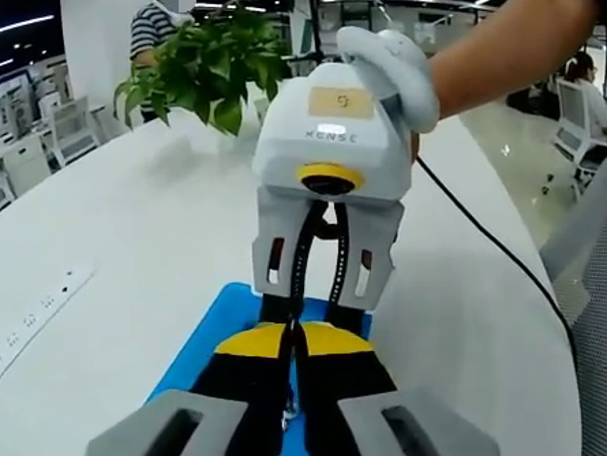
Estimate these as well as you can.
lens-to-point at 501,318 distance (inches):
9.0
nearest to cam (the point at 532,149|the point at 113,14):
point at 113,14
lens-to-point at 302,309 distance (inches):
6.7
the point at 141,90 camera depth (inches):
17.3
